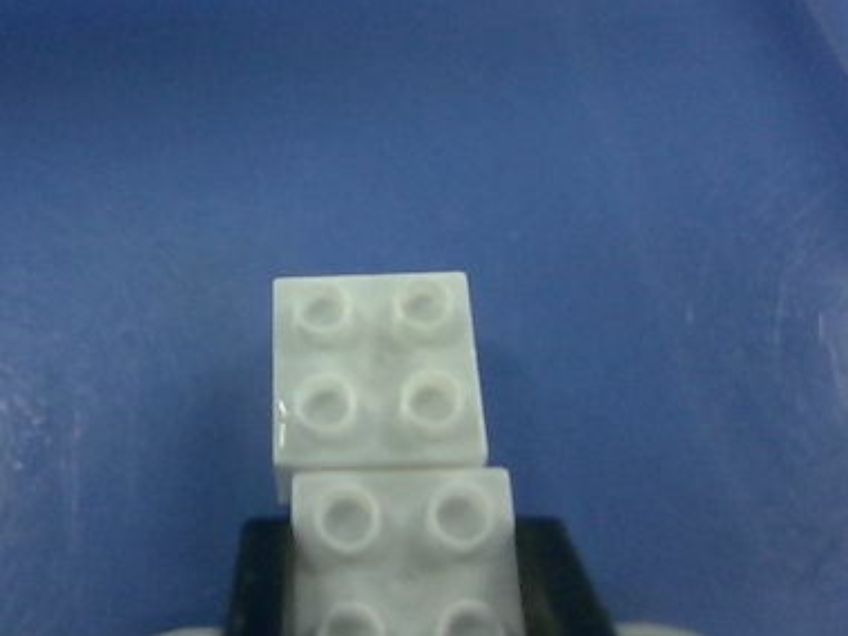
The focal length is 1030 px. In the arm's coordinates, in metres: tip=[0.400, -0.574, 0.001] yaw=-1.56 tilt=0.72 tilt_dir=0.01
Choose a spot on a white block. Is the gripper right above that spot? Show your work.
White block: at (407, 621)
Going straight down, the gripper lands at: (404, 590)
Gap right in the picture ≈ -0.001 m
Gap up in the picture ≈ -0.010 m
Picture right, in the arm's axes = (cos(yaw), sin(yaw)) = (cos(-1.56), sin(-1.56)) = (0.011, -1.000)
Picture up, in the arm's axes = (-sin(yaw), cos(yaw)) = (1.000, 0.011)
Move = gap right × picture right + gap up × picture up = -0.001 × (0.011, -1.000) + (-0.010) × (1.000, 0.011) = (-0.010, 0.001) m
Goal = tip + move = (0.400, -0.574) + (-0.010, 0.001) = (0.390, -0.573) m
Distance to move = √((-0.010)² + 0.001²) = 0.010 m
Lined up (within 0.02 m)? 0.010 < 0.02, so yes
